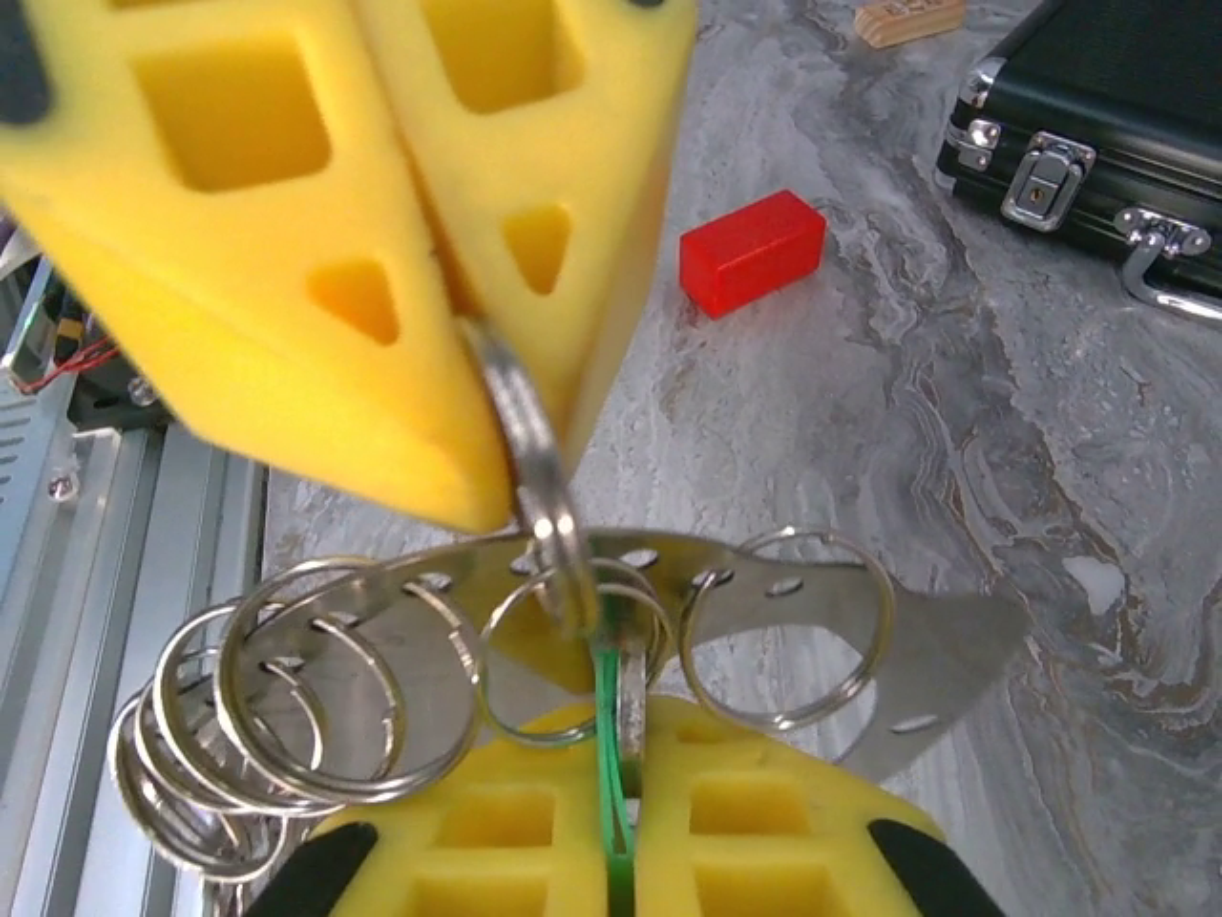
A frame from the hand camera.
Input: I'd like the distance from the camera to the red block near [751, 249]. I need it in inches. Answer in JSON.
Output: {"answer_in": 12.6}
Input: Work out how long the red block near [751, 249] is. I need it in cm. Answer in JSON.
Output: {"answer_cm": 7.0}
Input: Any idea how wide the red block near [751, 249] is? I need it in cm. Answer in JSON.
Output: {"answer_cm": 3.8}
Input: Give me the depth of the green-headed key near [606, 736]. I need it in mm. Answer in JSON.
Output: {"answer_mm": 73}
